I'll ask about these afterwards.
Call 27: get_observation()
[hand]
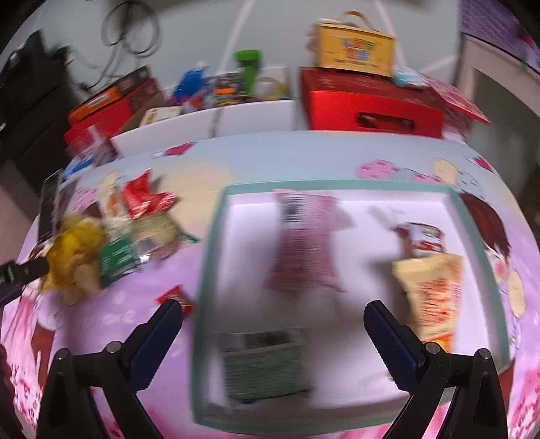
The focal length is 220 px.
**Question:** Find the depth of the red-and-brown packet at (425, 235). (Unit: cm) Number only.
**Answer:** 17.5

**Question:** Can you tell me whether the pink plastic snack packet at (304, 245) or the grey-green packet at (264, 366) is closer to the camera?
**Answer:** grey-green packet

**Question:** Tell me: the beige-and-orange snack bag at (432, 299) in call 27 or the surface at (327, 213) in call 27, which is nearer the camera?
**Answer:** beige-and-orange snack bag at (432, 299) in call 27

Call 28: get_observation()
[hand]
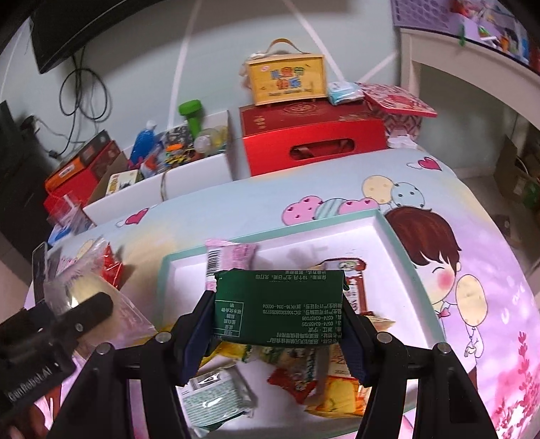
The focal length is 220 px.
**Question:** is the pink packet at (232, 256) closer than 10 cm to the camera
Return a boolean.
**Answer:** False

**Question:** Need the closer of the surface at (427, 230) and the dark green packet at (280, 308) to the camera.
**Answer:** dark green packet at (280, 308)

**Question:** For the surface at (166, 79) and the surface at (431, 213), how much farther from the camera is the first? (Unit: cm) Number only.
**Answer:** 26.0

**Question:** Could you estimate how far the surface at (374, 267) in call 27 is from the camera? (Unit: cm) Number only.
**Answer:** 19.0

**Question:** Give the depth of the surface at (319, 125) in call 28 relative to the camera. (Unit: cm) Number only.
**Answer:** 43.3

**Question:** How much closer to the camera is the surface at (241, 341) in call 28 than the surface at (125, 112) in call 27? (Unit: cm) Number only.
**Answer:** 35.2

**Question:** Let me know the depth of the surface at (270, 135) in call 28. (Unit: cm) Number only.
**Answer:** 43.3

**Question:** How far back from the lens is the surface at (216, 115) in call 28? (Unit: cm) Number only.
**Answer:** 62.4

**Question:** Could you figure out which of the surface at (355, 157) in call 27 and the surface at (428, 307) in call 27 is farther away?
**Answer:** surface at (355, 157) in call 27

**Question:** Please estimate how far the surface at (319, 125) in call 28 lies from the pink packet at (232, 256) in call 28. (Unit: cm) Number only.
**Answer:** 34.7

